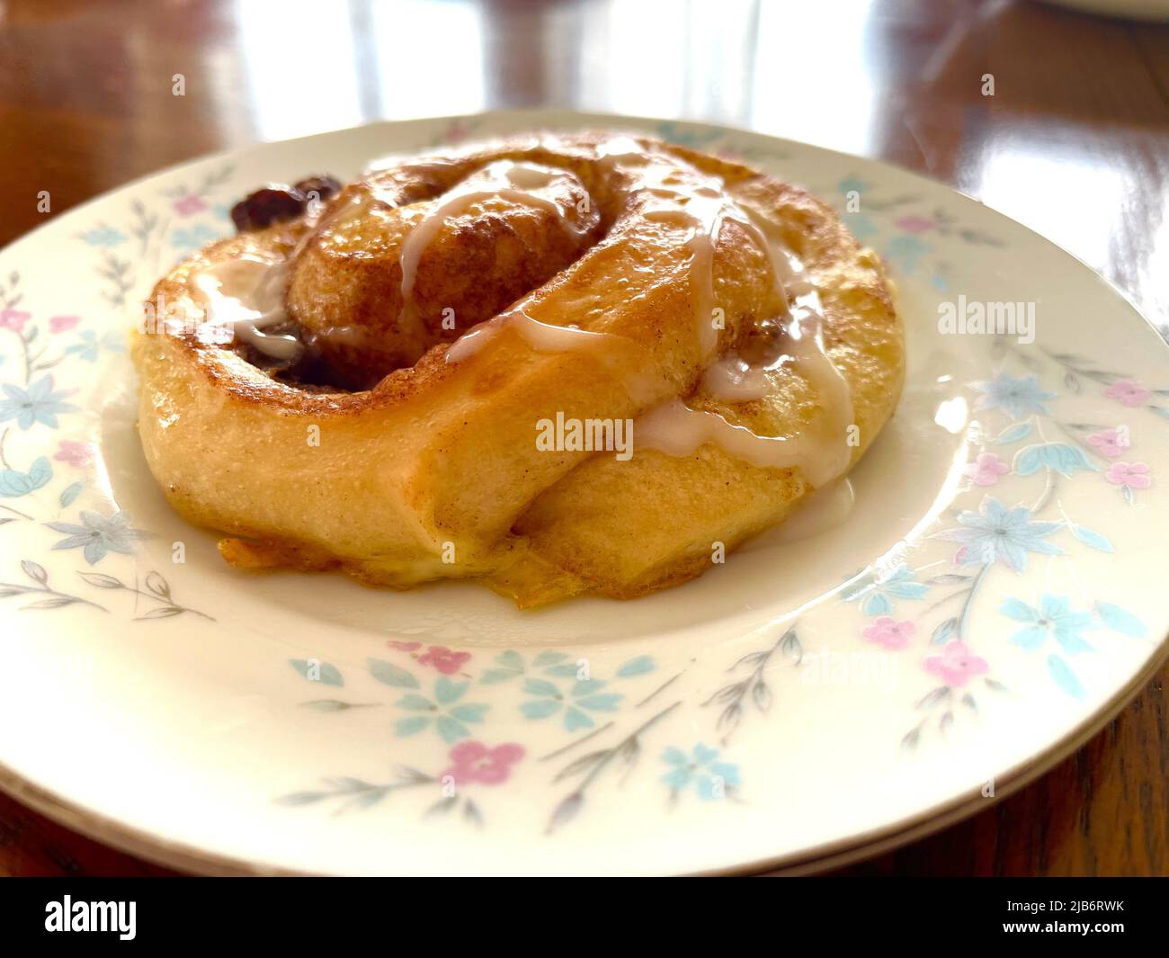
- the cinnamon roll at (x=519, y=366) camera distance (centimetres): 21.3
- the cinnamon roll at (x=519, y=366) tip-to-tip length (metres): 0.100
